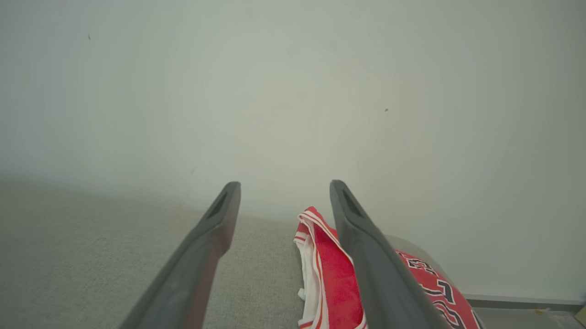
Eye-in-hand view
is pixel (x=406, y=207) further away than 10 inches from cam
Yes
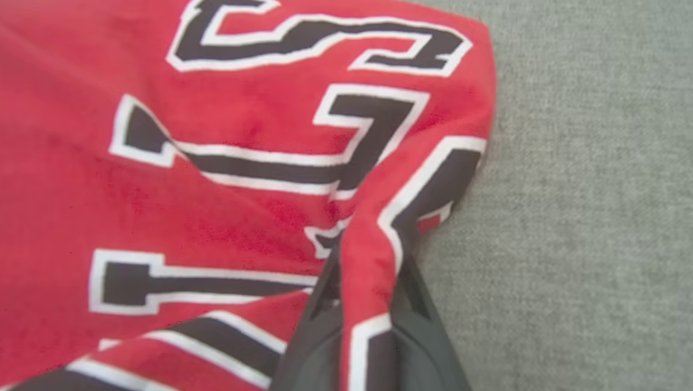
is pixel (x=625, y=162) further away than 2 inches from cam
Yes
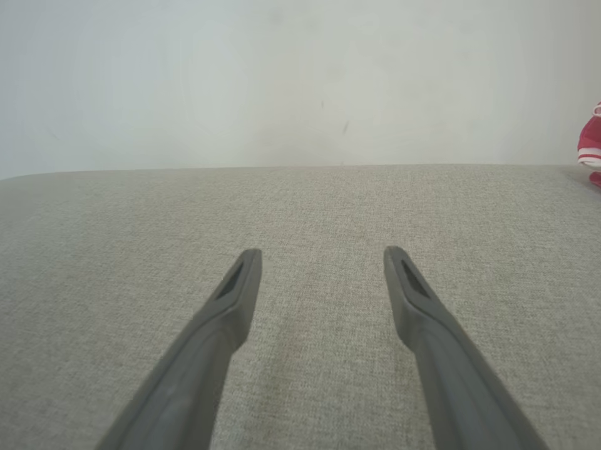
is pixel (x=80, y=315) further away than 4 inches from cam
Yes
